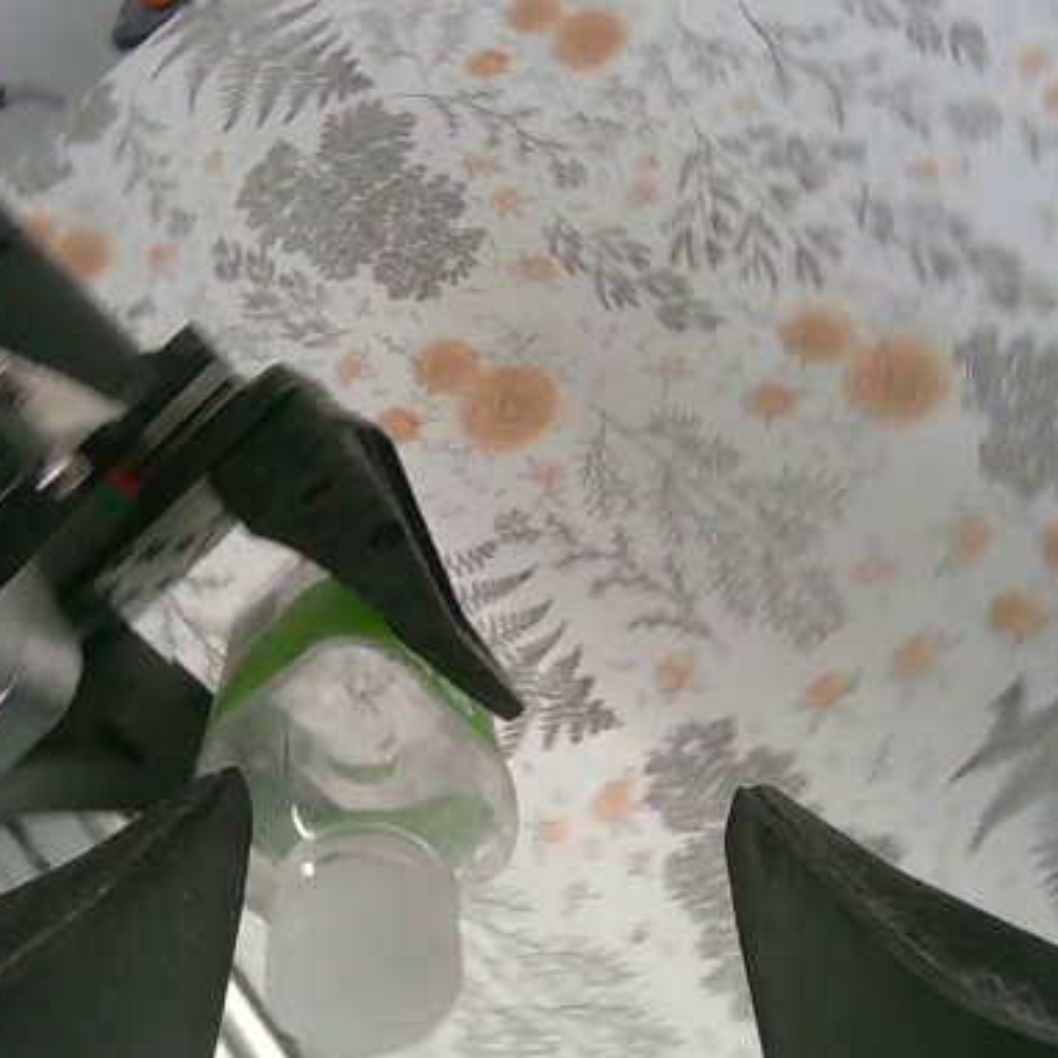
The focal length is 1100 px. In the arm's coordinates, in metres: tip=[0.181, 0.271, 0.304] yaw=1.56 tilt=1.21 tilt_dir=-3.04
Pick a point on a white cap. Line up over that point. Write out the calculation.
White cap: pixel (362, 914)
Spot straight below the gripper: (719, 952)
Error right in the picture ≈ -0.028 m
Error up in the picture ≈ -0.012 m (measured parallel to the ground, though from here the point appears above the landing spot)
Picture right, in the arm's axes = (cos(yaw), sin(yaw)) = (cos(1.56), sin(1.56)) = (0.011, 1.000)
Picture up, in the arm's axes = (-sin(yaw), cos(yaw)) = (-1.000, 0.011)
Move = error right · picture right + error up · picture up = -0.028 · (0.011, 1.000) + (-0.012) · (-1.000, 0.011) = (0.012, -0.028) m
Target = tip + move = (0.181, 0.271) + (0.012, -0.028) = (0.193, 0.243) m
Distance to move = √(0.012² + (-0.028)²) = 0.030 m
Lined up before moving (within 0.02 m)? 0.030 ≥ 0.02, so no
